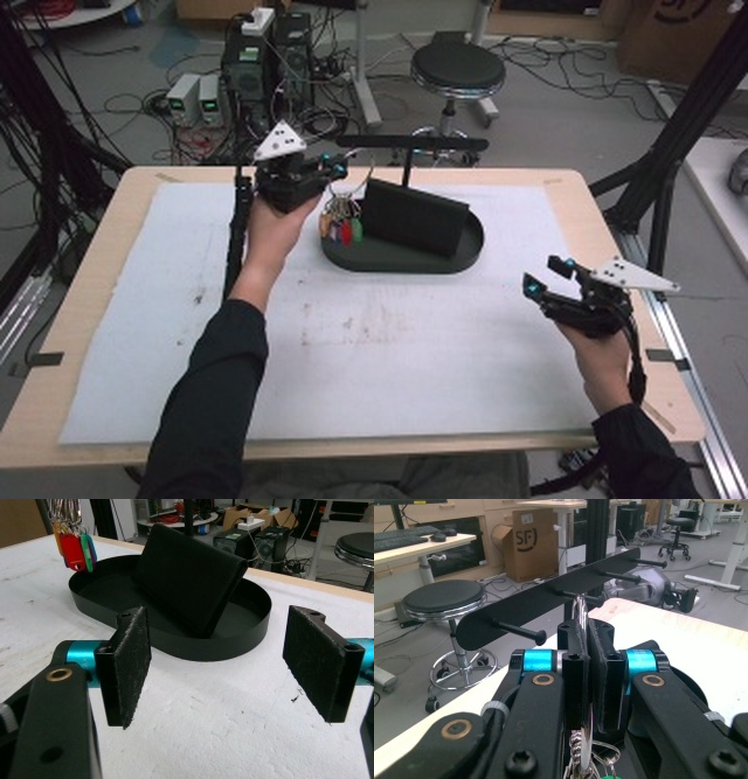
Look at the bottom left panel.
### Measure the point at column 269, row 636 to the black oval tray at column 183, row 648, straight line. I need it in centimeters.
10.5 cm

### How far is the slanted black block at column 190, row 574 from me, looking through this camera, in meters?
0.305 m

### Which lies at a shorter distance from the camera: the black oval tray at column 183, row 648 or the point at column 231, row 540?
The black oval tray at column 183, row 648

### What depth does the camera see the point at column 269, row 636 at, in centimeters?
29.1 cm

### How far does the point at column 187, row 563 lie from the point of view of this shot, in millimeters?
310 mm

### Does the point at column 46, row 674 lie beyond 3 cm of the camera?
Yes

